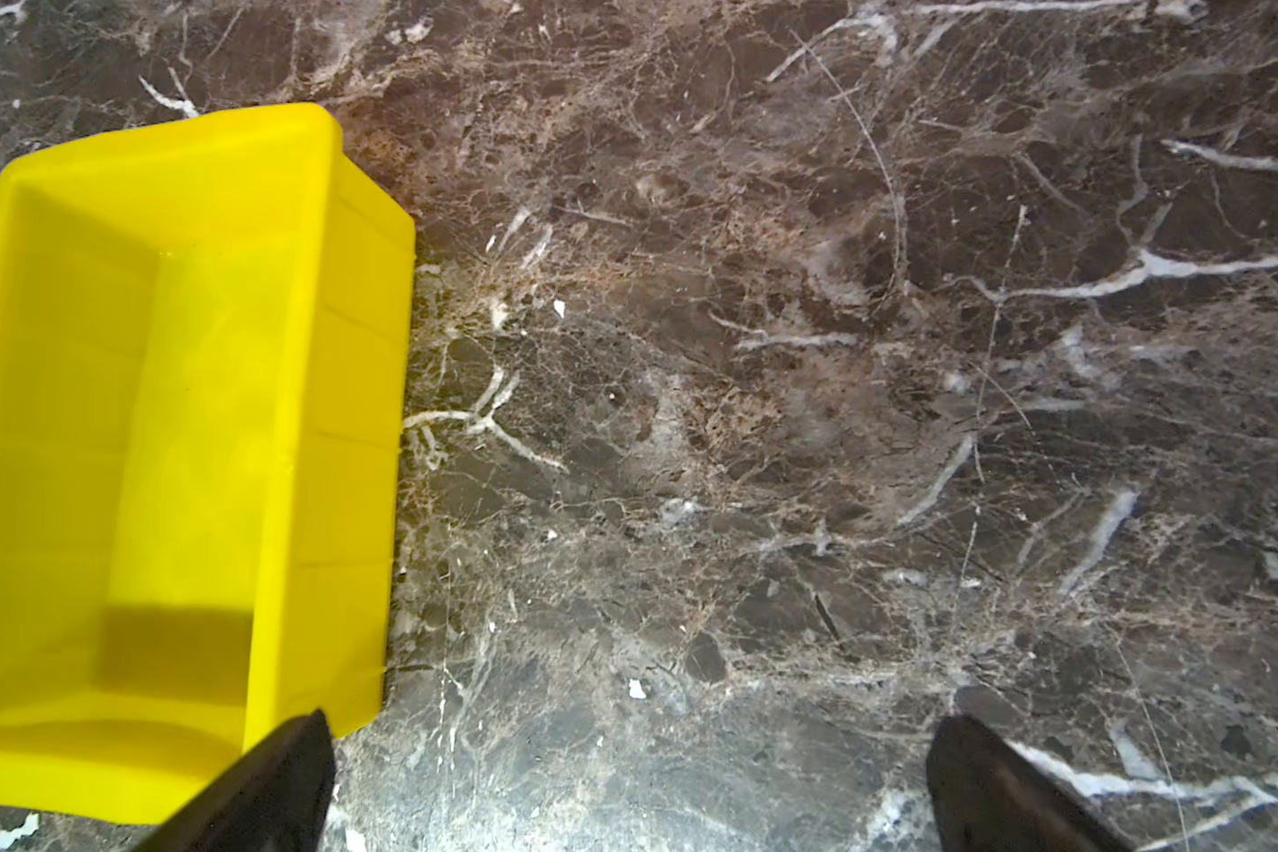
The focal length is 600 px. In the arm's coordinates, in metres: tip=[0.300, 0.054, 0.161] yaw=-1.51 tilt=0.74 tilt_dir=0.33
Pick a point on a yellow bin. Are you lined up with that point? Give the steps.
Yellow bin: pixel (146, 605)
Where the gripper would land if lowered straight down: (714, 633)
Error right in the image ≈ -0.265 m
Error up in the image ≈ 0.004 m
Image right, in the arm's axes = (cos(yaw), sin(yaw)) = (cos(-1.51), sin(-1.51)) = (0.061, -0.998)
Image up, in the arm's axes = (-sin(yaw), cos(yaw)) = (0.998, 0.061)
Move = error right * image right + error up * image up = -0.265 * (0.061, -0.998) + 0.004 * (0.998, 0.061) = (-0.012, 0.265) m
Goal = tip + move = (0.300, 0.054) + (-0.012, 0.265) = (0.288, 0.319) m
Length of the move = sqrt((-0.012)^2 + 0.265^2) = 0.265 m
Lined up (within 0.02 m)? 0.265 >= 0.02, so no
